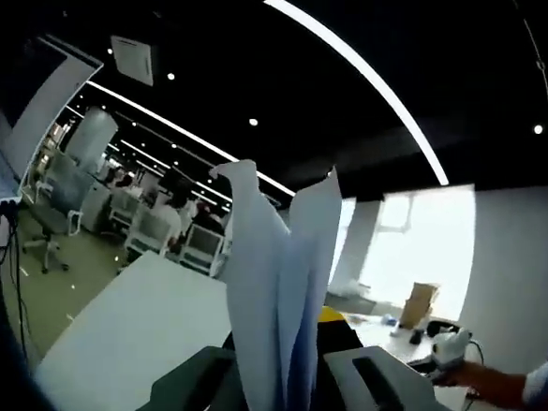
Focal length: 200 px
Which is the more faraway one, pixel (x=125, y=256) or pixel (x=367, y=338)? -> Pixel (x=125, y=256)
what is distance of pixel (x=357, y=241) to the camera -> 3.23 metres
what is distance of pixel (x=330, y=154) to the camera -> 3.13 metres
